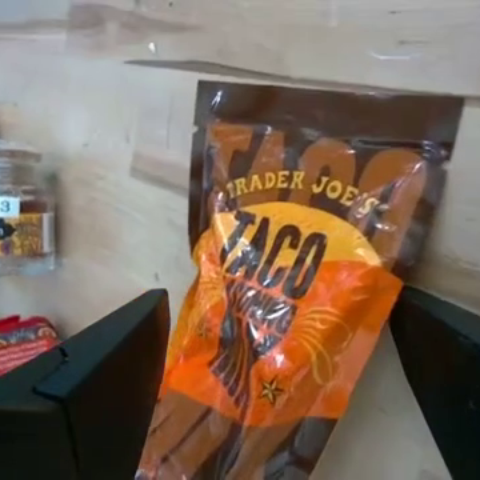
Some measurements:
With respect to the camera, is the snack bag at [319, 168] moved farther or closer when it's brought to the spice jar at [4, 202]?
Farther

is the snack bag at [319, 168] over 2 cm off the gripper axis? Yes or no?
Yes

For reaching the spice jar, does the red smoked paprika tin at [2, 344] go up or down in the picture?
Up

